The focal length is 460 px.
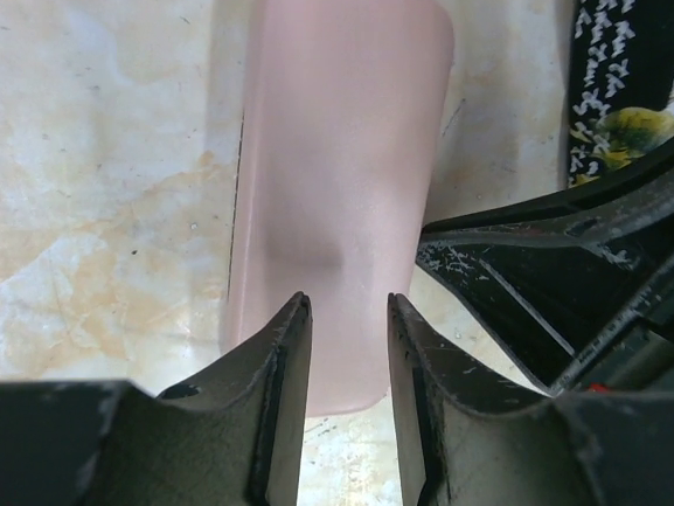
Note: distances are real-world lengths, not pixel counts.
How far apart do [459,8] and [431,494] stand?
0.183 m

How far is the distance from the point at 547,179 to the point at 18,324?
0.237 m

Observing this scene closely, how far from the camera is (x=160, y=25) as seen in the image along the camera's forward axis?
154 mm

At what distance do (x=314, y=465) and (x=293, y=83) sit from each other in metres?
0.182

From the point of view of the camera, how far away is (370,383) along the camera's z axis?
7.34 inches

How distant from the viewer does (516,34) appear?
196 mm

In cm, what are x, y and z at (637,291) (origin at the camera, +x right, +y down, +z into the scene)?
(8.4, 1.1, 12.4)

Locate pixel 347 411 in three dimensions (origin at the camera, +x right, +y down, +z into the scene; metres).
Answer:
(0.004, 0.066, 0.189)

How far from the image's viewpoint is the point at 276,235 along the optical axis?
156 millimetres

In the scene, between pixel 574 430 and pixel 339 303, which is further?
pixel 339 303

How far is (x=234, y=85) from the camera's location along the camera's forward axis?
0.167 meters

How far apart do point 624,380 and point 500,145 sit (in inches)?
4.57

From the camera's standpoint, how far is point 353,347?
7.01 inches

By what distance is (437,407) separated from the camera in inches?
2.65

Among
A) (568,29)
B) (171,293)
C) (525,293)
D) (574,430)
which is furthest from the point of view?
(568,29)

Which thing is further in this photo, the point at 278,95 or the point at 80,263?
the point at 80,263

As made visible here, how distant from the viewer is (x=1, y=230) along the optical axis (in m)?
0.157

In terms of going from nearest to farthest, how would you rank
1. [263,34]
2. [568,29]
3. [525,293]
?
1. [263,34]
2. [525,293]
3. [568,29]

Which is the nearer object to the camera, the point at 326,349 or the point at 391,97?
the point at 391,97

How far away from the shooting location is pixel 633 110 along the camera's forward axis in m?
0.195

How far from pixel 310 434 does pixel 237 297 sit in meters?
0.098

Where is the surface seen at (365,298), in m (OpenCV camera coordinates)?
(0.011, 0.017, 0.173)

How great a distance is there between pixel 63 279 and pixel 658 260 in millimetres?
193
